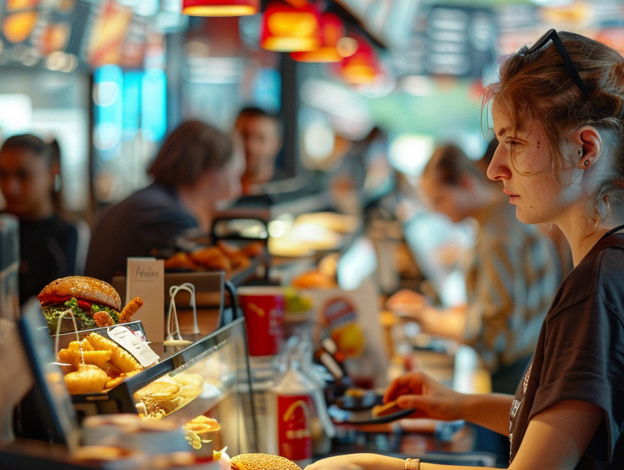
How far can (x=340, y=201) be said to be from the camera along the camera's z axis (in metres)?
9.16

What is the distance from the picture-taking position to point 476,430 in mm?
3683

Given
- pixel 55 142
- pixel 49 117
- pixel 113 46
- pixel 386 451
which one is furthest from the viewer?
pixel 49 117

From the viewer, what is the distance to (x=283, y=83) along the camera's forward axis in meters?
7.68

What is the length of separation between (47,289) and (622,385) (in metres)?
1.28

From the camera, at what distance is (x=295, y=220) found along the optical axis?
6512 millimetres

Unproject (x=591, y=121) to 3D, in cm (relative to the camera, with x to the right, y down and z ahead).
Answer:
(52, -21, 166)

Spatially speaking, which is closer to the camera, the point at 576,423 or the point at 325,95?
the point at 576,423

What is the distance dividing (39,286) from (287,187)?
10.1ft

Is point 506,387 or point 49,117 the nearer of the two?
point 506,387

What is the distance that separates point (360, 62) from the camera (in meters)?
7.21

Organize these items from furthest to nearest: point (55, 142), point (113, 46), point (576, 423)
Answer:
point (113, 46), point (55, 142), point (576, 423)

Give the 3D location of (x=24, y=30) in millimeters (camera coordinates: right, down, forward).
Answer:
(-2175, -1548, 6986)

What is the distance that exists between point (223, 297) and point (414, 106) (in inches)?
518

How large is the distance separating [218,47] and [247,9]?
25.5 ft

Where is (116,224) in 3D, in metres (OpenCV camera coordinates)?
(-0.81, -0.04, 3.78)

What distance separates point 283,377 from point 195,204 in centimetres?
169

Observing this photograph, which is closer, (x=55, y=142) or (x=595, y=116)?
(x=595, y=116)

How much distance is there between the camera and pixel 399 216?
23.1ft

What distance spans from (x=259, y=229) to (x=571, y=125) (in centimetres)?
229

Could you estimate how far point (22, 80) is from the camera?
11996 millimetres

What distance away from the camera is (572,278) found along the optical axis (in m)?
1.60

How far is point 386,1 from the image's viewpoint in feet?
20.4
